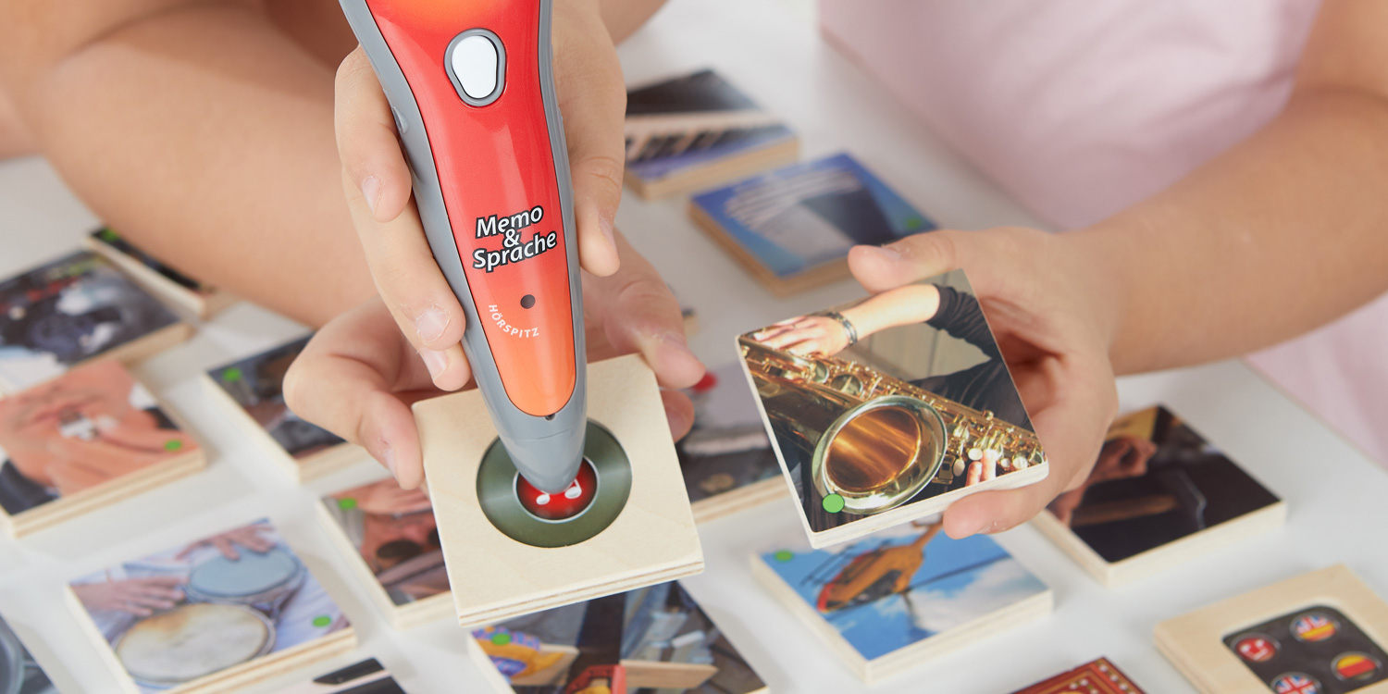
1. Camera-to-blank wooden tile back at [572, 566] range? Report lengths in centimetres. Reply in plain English.
From where the picture was taken, the blank wooden tile back at [572, 566] is about 43.2 centimeters away.
2. open gripper how much for the blank wooden tile back at [572, 566]? Report lengths in centimetres. Reply in plain English.
The real width of the blank wooden tile back at [572, 566] is roughly 5.9 centimeters.
